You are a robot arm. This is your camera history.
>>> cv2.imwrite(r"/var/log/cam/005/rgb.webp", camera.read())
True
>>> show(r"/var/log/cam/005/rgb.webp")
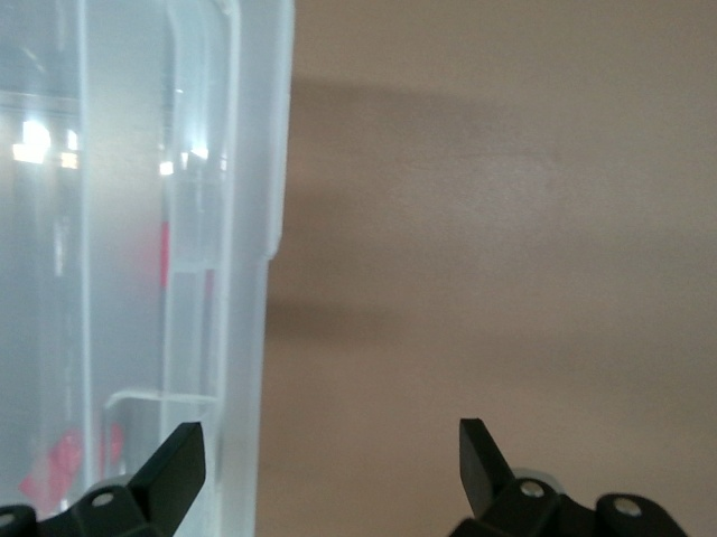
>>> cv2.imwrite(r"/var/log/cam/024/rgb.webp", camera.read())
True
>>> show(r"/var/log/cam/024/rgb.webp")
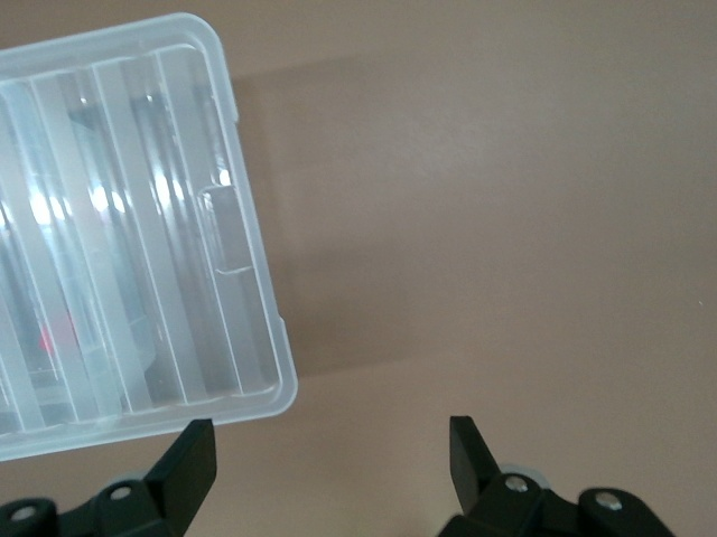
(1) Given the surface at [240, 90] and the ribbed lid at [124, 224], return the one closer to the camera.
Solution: ribbed lid at [124, 224]
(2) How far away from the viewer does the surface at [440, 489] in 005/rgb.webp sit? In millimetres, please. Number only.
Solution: 346
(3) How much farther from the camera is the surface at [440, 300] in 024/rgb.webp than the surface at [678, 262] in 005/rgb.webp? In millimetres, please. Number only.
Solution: 289
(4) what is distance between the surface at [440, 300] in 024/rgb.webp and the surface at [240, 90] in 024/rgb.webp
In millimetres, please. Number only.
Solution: 391
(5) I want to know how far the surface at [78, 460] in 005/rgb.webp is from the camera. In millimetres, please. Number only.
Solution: 286
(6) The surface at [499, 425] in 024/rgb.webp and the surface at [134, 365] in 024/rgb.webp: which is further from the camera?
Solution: surface at [499, 425] in 024/rgb.webp
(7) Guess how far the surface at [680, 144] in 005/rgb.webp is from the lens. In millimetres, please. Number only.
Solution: 306
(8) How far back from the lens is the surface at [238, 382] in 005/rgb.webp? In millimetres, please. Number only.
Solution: 174
